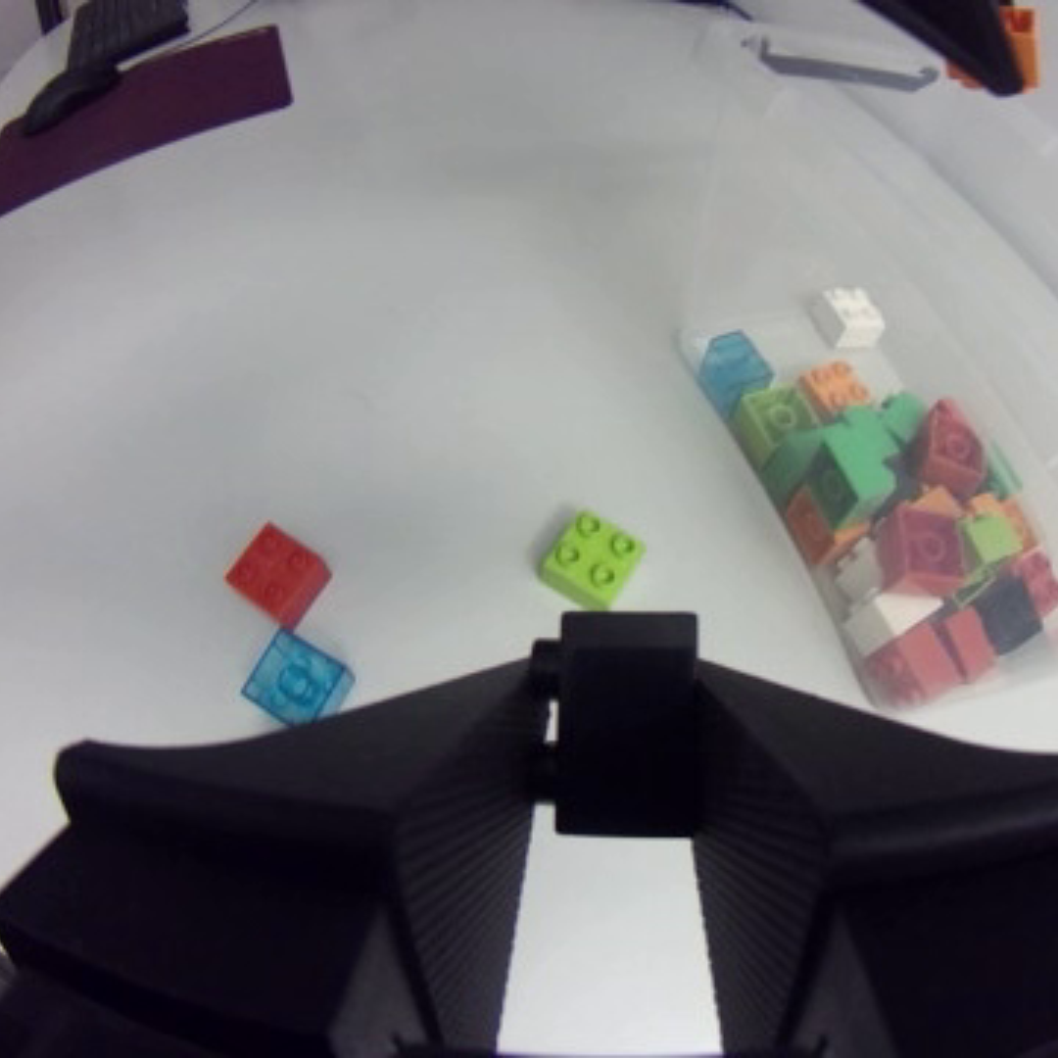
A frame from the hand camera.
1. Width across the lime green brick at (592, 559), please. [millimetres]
30
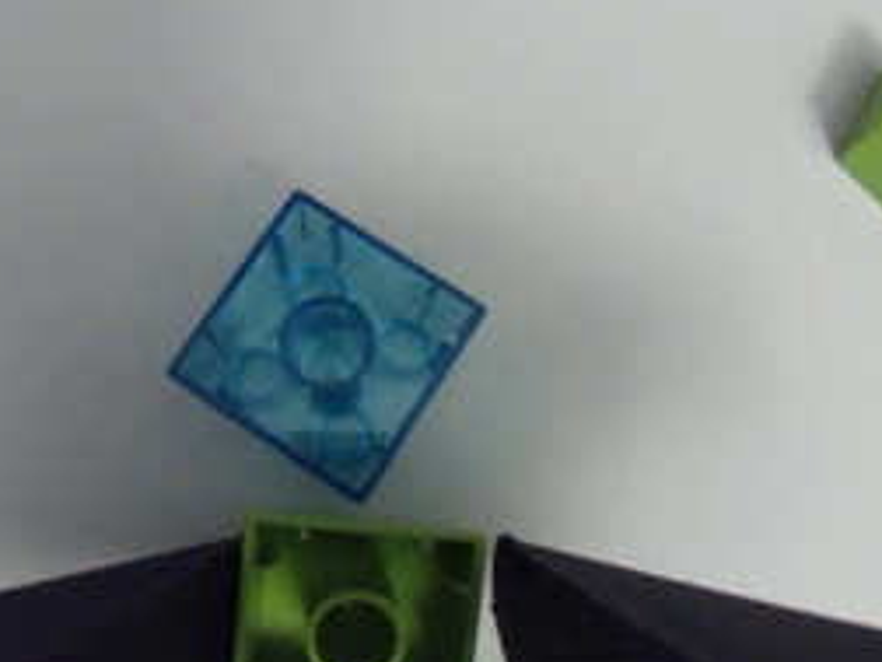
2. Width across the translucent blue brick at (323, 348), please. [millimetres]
31
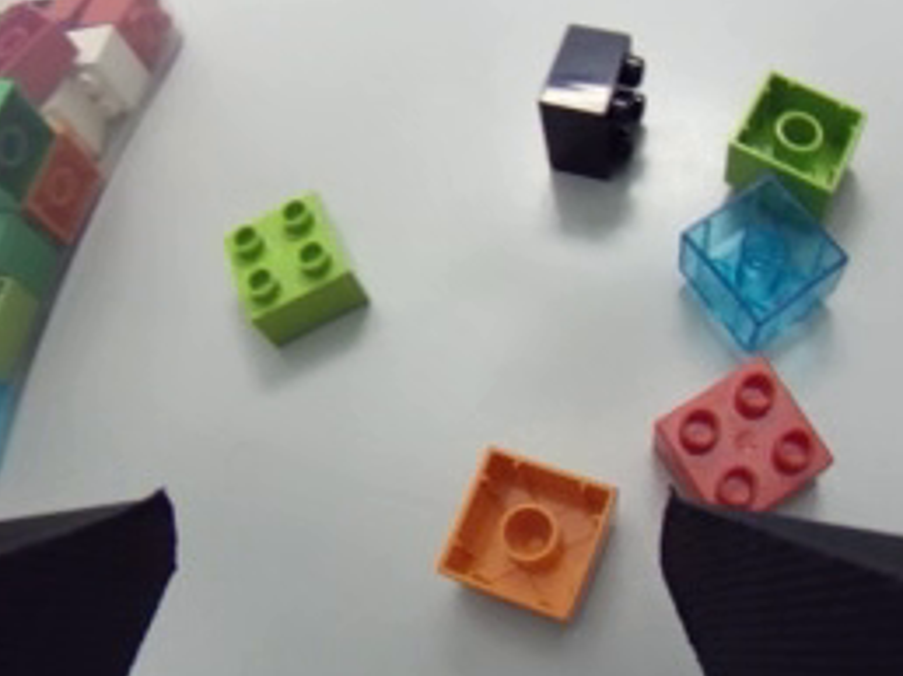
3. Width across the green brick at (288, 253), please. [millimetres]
30
